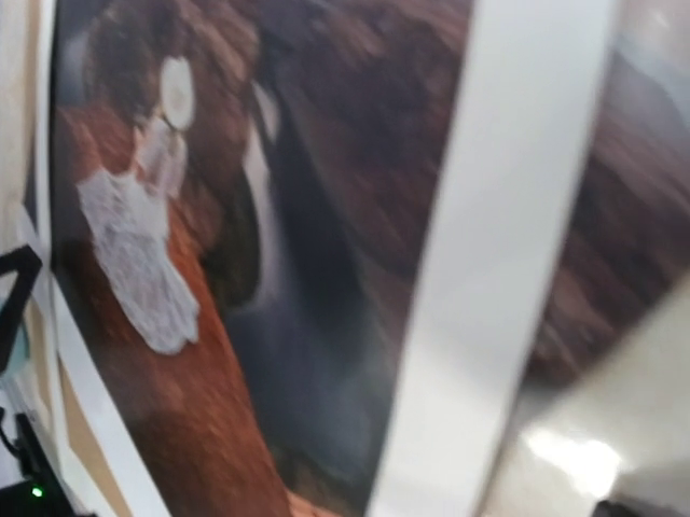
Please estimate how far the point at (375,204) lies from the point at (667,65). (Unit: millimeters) around 63 mm
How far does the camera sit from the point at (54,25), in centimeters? around 26.0 cm
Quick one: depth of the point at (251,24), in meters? around 0.138 m
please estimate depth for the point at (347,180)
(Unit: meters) around 0.121 m
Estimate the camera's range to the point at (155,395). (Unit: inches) around 8.6 in
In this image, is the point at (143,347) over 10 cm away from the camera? yes
